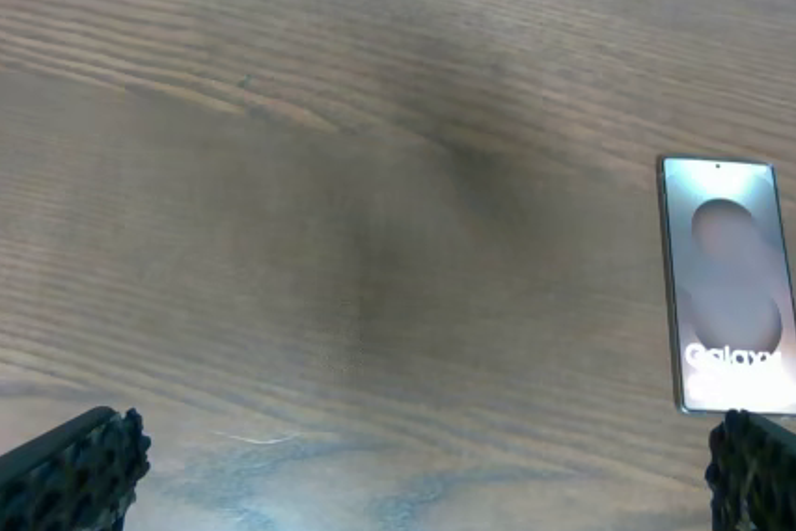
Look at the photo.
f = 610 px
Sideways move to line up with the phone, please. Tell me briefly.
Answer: 189 millimetres to the right, roughly.
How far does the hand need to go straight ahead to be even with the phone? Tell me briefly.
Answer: About 245 millimetres along the axis.
